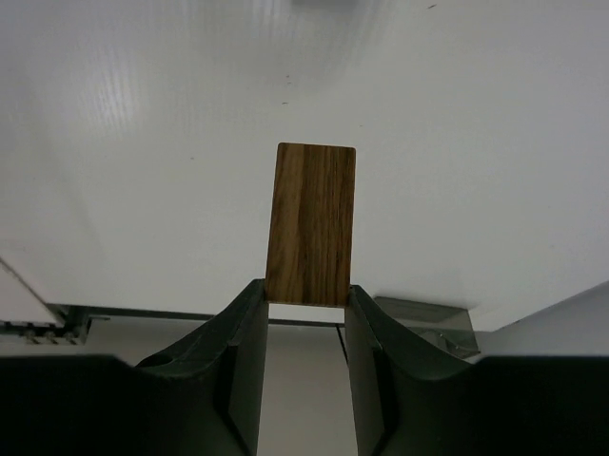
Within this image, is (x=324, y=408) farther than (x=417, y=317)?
Yes

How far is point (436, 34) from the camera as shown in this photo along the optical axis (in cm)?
18.8

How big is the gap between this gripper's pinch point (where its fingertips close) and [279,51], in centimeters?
12.5

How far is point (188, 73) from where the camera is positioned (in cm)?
20.4

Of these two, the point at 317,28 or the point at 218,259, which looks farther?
the point at 218,259

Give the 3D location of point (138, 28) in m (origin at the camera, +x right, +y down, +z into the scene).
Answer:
(-0.085, -0.100, 0.182)

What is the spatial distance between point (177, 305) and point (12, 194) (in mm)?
268

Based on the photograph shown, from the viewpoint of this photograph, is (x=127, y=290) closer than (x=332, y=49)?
No

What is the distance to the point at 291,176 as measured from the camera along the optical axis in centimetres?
13.6

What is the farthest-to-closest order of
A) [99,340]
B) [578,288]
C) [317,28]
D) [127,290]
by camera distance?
[99,340] > [578,288] > [127,290] > [317,28]

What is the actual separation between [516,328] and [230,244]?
53.3 centimetres

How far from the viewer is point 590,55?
20.1 cm

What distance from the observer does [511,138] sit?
0.25 meters

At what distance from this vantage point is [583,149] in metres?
0.27

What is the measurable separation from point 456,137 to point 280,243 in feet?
0.58

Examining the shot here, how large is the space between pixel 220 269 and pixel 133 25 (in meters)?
0.28

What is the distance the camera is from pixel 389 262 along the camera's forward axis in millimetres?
418

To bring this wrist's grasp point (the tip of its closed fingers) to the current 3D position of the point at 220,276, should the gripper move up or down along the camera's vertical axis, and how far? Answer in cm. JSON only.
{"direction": "down", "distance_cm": 3.1}

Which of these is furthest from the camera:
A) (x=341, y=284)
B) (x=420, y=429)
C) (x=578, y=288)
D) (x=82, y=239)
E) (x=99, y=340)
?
(x=99, y=340)

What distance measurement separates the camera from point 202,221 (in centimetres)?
33.6

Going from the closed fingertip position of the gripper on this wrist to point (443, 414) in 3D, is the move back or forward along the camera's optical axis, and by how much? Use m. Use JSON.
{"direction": "back", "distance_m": 0.099}

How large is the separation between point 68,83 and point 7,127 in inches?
2.55

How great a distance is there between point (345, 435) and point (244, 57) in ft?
2.23

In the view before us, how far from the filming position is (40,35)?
0.18 m

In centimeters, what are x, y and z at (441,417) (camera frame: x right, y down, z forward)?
(1.8, 2.5, 5.0)

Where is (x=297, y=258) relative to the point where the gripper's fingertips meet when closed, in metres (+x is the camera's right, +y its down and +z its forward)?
(-0.002, -0.012, -0.018)

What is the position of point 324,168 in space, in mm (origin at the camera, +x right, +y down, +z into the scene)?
(5, -24, 138)
